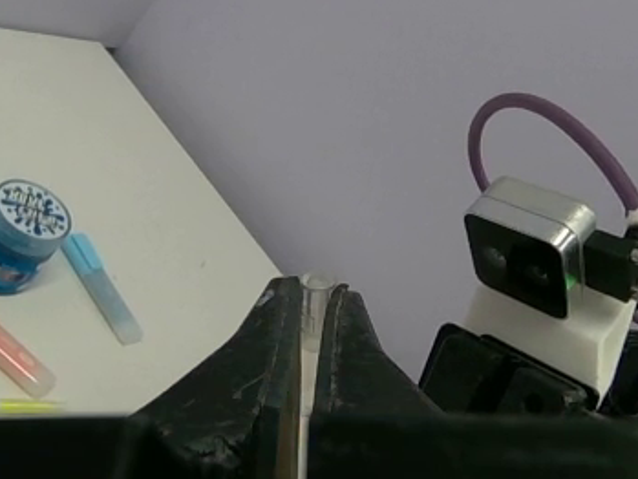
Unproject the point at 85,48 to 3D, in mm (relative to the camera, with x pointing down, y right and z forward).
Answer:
(-249, -303, 936)

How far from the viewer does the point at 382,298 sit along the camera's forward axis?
881 millimetres

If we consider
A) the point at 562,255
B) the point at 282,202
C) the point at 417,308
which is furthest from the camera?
the point at 282,202

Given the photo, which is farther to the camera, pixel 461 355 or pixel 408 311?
pixel 408 311

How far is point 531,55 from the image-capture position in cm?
76.1

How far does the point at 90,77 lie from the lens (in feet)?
2.932

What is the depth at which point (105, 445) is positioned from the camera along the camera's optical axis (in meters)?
0.037

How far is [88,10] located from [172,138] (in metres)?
0.189

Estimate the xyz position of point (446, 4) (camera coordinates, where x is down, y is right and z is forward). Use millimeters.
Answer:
(-264, 144, 796)

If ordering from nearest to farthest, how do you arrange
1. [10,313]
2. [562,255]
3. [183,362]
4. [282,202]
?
[562,255]
[10,313]
[183,362]
[282,202]

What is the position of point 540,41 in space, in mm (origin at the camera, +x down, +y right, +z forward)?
(-213, 237, 755)

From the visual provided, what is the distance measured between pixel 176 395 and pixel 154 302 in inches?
24.74

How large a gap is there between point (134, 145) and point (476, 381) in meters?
0.683

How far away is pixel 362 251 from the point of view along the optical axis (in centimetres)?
88.3

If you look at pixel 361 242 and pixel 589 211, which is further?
pixel 361 242

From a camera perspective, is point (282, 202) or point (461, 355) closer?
point (461, 355)

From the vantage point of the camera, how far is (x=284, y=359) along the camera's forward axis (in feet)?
0.337

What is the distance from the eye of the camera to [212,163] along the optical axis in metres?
0.965

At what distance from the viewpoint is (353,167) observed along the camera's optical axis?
0.875 metres

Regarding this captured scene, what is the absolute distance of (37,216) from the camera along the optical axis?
0.561 meters

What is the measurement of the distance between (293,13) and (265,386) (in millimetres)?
846

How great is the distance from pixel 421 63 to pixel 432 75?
2.0 cm

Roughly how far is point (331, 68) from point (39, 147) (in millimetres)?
348
